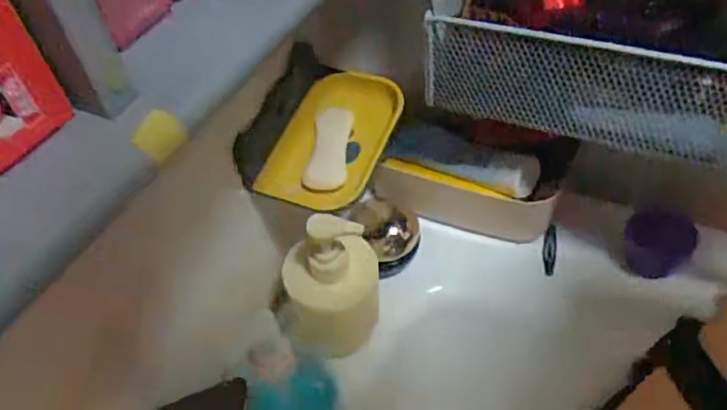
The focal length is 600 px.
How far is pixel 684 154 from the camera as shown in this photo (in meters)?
0.43

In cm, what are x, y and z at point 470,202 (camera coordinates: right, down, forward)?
(10.5, -0.2, 58.4)

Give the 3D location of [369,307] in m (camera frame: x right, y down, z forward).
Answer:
(0.005, 0.084, 0.492)

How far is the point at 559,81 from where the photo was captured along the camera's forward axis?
440mm

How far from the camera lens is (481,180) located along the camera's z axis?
58.2 cm

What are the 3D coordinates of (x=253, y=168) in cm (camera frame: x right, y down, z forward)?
(-8.8, -2.9, 47.8)

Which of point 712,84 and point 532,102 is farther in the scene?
point 532,102

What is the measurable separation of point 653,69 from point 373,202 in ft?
0.92

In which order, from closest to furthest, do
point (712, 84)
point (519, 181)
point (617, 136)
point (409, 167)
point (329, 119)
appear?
point (712, 84)
point (617, 136)
point (329, 119)
point (519, 181)
point (409, 167)

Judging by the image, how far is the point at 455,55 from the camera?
466mm

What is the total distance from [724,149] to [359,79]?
0.913 ft

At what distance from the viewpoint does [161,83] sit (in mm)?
452

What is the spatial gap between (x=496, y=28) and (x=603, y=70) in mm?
79

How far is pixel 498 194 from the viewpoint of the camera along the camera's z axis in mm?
572

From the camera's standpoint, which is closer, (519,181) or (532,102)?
(532,102)

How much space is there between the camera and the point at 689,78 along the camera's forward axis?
0.40 m

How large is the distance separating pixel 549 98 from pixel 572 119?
0.97 inches

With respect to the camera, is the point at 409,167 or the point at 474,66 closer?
the point at 474,66

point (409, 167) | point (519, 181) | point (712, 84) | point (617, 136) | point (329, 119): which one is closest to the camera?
point (712, 84)

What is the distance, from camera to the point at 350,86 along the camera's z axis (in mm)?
505

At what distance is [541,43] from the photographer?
1.383 ft

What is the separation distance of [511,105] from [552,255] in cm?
18.4

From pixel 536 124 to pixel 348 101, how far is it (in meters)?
0.15
